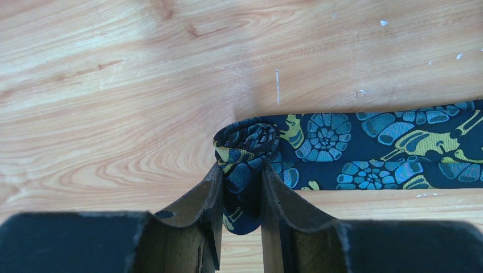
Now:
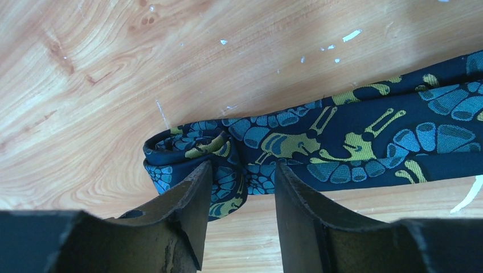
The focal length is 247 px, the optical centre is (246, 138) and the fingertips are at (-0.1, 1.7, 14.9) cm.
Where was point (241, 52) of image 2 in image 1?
[399, 37]
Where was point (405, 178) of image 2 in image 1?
out of view
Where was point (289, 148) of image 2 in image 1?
[426, 146]
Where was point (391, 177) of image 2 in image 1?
out of view
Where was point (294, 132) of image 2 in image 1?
[438, 130]
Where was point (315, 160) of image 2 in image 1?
[447, 159]
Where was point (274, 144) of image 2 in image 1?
[412, 142]
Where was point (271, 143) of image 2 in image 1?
[408, 140]
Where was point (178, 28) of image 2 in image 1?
out of view
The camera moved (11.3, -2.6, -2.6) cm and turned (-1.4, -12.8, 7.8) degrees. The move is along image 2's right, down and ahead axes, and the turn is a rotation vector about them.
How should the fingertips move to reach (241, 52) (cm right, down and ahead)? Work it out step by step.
In image 1: (399, 37)
Lens distortion: small
Without the rotation = (399, 37) rotated by (1.4, 12.8, -7.8) degrees = (472, -18)
Disparity in x = 472 - 241 = 231 px
Pixels from centre = 472 - 246 = 226 px
Depth = (focal length * move right - pixels from centre * move ahead) / disparity = (247 * 11.3 - 226 * (-2.6)) / 231 = (2791.1 - (-587.6)) / 231 = 3378.7 / 231 = 14.6 cm
Right of the camera = (x - centre x) * depth / focal length = (241 - 246) * 14.6 / 247 = -0.3 cm
Down from the camera = (y - centre y) * depth / focal length = (52 - 138) * 14.6 / 247 = -5.1 cm
Offset = (right, down, depth) - fingertips = (-0.3, -5.1, 14.6) - (-0.1, 1.7, 14.9) = (-0.2, -6.8, -0.3) cm
Would the fingertips close on that exact spot? no
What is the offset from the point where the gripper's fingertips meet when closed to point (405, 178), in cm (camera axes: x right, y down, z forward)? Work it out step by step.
In image 1: out of view, so can't triangulate
Estimated depth ≈ 13.4 cm
Right of the camera ≈ 8.8 cm
Down from the camera ≈ 2.2 cm
Offset = (right, down, depth) - fingertips = (8.8, 2.2, 13.4) - (-0.1, 1.7, 14.9) = (8.9, 0.5, -1.5) cm
Would the fingertips close on that exact spot? no
